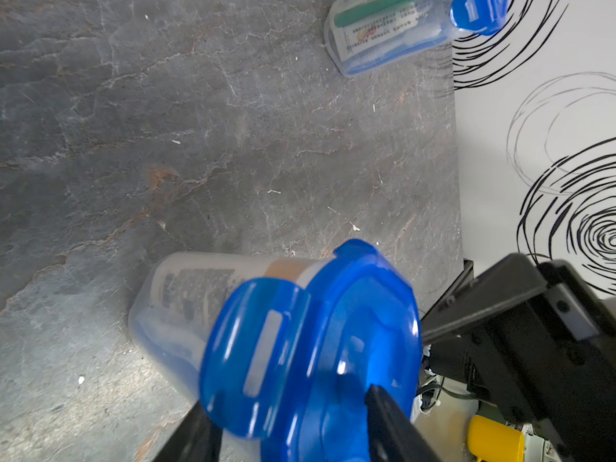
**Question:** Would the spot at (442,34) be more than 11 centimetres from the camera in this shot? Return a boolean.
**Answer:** True

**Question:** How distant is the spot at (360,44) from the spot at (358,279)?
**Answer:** 27.3 centimetres

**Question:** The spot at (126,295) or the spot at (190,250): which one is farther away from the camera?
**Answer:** The spot at (190,250)

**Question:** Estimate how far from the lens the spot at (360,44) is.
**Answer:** 29.4 centimetres

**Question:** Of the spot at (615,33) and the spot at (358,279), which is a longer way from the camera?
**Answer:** The spot at (615,33)

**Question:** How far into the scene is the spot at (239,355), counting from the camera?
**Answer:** 7.9 centimetres

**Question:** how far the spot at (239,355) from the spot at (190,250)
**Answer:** 14.0 centimetres

